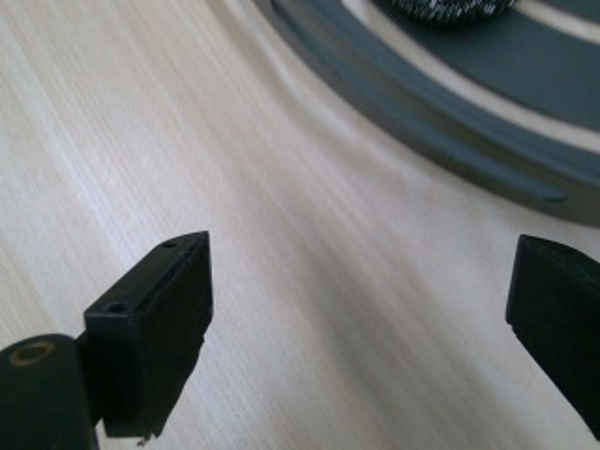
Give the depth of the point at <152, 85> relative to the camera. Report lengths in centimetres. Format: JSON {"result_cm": 15.9}
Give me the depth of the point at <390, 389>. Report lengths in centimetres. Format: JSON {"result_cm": 14.0}
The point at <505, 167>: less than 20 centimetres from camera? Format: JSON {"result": true}
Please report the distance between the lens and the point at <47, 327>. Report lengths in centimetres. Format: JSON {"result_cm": 15.4}
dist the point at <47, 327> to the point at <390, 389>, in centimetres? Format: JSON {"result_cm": 12.7}
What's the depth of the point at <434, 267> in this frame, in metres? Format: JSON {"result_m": 0.143}
